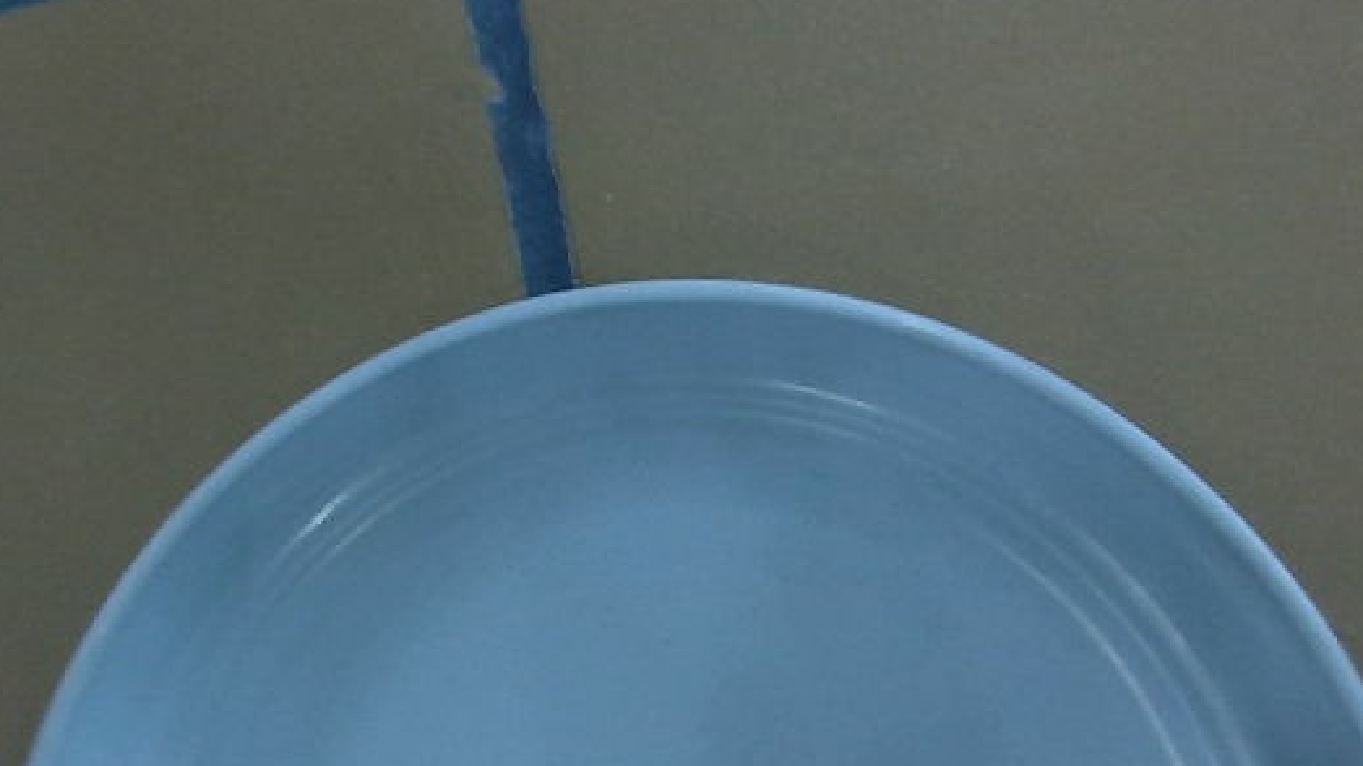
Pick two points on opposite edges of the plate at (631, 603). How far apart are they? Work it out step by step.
Real size ~ 18.7 cm
Edges: (63, 683), (1359, 683)
Size in the image = 1359 - 63 = 1296 px
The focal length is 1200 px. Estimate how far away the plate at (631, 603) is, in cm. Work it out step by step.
Depth = focal length * real size / size in the image = 1200 * 18.7 / 1296 = 17.3 cm
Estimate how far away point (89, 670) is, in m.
0.180
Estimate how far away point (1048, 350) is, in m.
0.193
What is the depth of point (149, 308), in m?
0.213
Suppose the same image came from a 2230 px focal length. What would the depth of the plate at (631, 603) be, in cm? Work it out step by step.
Depth = focal length * real size / size in the image = 2230 * 18.7 / 1296 = 32.2 cm
